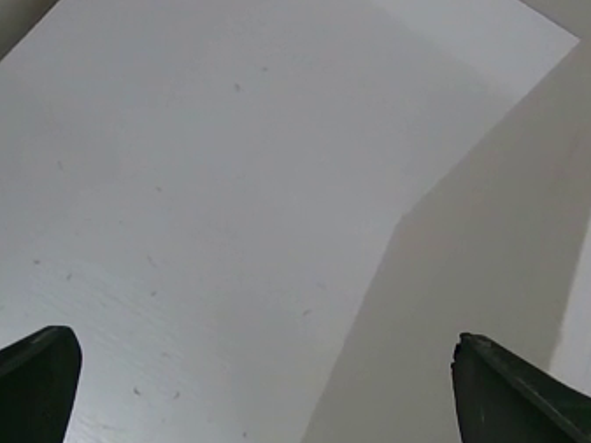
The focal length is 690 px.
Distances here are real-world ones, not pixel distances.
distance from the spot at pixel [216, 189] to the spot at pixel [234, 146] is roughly 1.7 inches
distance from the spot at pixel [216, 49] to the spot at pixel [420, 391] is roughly 14.4 inches
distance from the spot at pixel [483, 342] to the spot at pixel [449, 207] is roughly 12.1 inches
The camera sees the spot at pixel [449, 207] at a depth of 17.1 inches.
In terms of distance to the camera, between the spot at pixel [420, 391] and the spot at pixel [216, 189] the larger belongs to the spot at pixel [216, 189].
